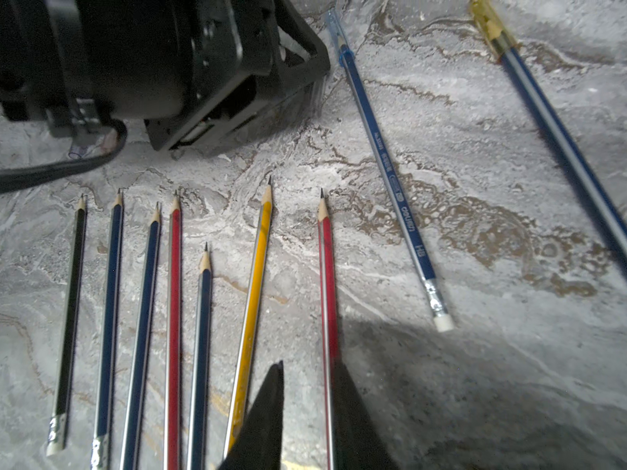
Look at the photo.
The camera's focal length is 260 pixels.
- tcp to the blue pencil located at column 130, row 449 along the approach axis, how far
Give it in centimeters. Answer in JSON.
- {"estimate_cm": 1.5}
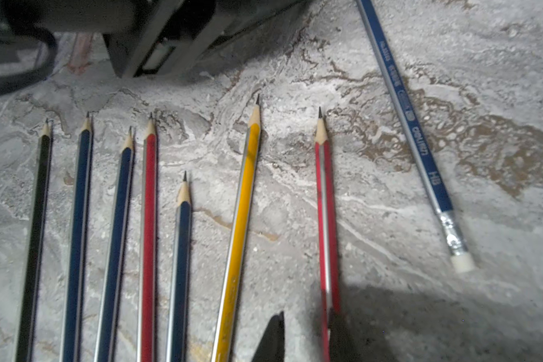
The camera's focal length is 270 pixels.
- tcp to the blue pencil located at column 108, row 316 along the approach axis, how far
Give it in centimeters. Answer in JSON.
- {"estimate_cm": 3.5}
